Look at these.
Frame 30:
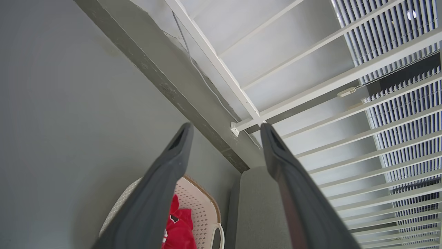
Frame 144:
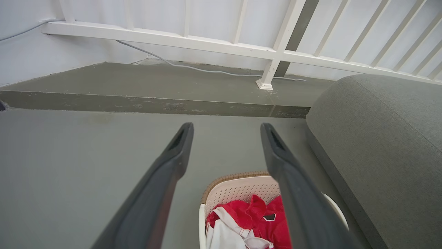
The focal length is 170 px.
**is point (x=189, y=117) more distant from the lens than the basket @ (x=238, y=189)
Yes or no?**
yes

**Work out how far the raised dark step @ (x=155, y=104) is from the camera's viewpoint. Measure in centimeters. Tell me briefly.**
I'd say 61.6 centimeters.

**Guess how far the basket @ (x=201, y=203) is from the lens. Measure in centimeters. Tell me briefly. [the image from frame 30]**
Maybe 53.0 centimeters.

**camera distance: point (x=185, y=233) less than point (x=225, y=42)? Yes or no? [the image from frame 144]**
yes

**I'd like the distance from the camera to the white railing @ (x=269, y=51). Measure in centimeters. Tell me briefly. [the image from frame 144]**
Close to 68.8 centimeters.

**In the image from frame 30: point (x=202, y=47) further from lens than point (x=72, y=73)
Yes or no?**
yes

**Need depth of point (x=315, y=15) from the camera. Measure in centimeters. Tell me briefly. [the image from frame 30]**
Maybe 78.9 centimeters.

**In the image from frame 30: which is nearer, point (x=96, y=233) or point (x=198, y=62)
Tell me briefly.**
That would be point (x=96, y=233).

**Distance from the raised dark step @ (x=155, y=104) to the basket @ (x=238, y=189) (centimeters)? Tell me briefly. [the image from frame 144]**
Roughly 41.7 centimeters.

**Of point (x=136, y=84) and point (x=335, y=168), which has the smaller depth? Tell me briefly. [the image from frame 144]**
That's point (x=335, y=168).

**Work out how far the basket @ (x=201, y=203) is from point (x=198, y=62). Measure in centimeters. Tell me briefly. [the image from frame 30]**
Somewhere around 73.5 centimeters.

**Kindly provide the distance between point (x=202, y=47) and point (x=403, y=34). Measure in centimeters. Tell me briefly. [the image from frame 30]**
Close to 80.8 centimeters.

